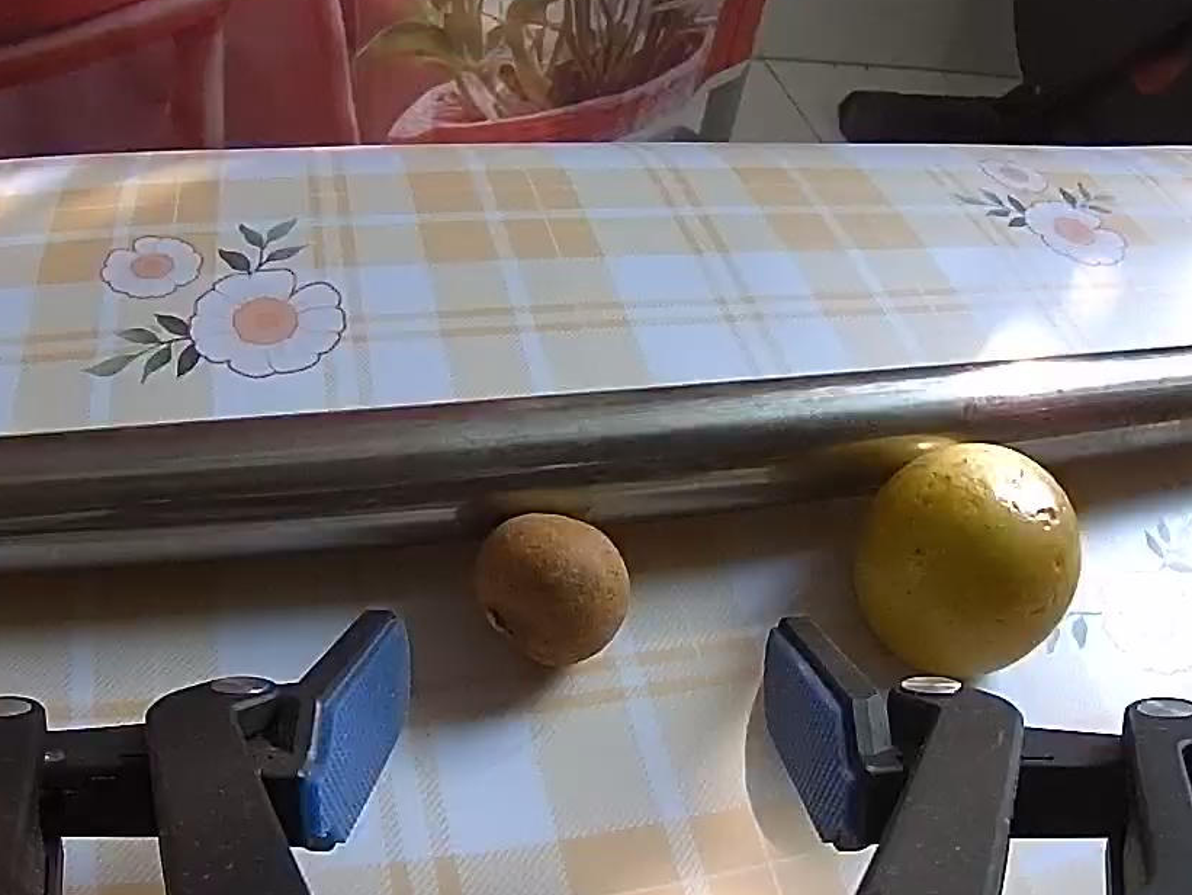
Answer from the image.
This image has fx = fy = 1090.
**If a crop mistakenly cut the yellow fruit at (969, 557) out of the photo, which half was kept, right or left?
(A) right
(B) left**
B

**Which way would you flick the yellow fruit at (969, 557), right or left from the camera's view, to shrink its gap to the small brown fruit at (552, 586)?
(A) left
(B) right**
A

